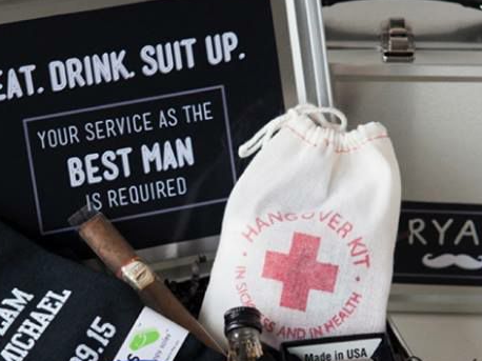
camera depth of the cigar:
1011mm
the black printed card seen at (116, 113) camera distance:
1057mm
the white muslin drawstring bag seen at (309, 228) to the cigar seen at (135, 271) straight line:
92mm
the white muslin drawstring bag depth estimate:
1015mm
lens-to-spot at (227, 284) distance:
1019mm
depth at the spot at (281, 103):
1075mm
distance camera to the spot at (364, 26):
1089mm
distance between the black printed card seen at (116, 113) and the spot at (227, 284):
115mm
